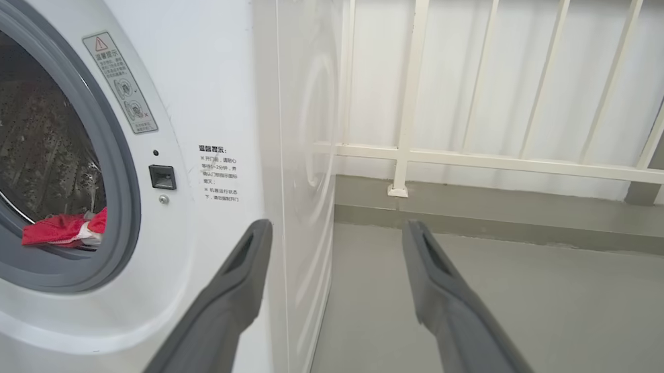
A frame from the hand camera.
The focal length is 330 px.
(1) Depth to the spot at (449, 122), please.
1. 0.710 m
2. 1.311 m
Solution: 2
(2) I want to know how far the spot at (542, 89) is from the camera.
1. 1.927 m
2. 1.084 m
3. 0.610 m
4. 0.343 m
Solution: 2
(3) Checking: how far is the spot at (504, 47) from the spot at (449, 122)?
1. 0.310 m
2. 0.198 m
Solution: 1
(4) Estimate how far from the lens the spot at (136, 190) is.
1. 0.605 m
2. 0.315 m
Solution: 2
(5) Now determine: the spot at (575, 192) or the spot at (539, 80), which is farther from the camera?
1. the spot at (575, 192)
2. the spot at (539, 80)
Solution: 1
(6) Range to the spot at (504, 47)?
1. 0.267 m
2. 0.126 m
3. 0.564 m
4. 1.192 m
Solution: 4
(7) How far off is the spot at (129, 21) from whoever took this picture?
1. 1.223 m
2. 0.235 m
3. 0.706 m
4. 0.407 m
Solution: 2
